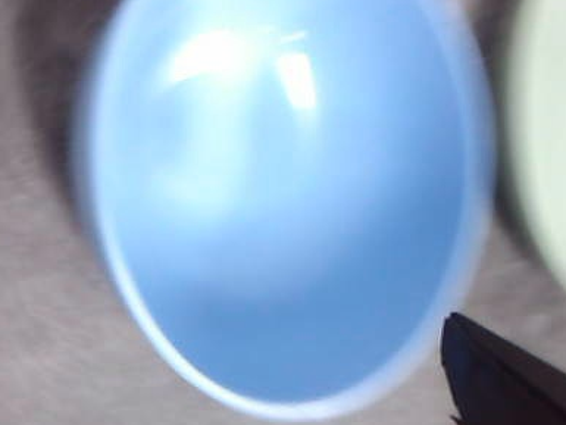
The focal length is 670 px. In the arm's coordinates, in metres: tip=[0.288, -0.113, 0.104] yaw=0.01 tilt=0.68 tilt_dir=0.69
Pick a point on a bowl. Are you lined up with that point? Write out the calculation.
Bowl: at (287, 153)
Where the gripper would land, going straight down: (129, 310)
Gap right in the image ≈ 0.079 m
Gap up in the image ≈ 0.042 m
Image right, in the arm's axes = (cos(yaw), sin(yaw)) = (cos(0.01), sin(0.01)) = (1.000, 0.010)
Image up, in the arm's axes = (-sin(yaw), cos(yaw)) = (-0.010, 1.000)
Move = gap right * image right + gap up * image up = 0.079 * (1.000, 0.010) + 0.042 * (-0.010, 1.000) = (0.079, 0.043) m
New position = tip + move = (0.288, -0.113) + (0.079, 0.043) = (0.367, -0.070) m
Distance to move = sqrt(0.079^2 + 0.043^2) = 0.090 m
Lined up (within 0.02 m)? 0.090 >= 0.02, so no
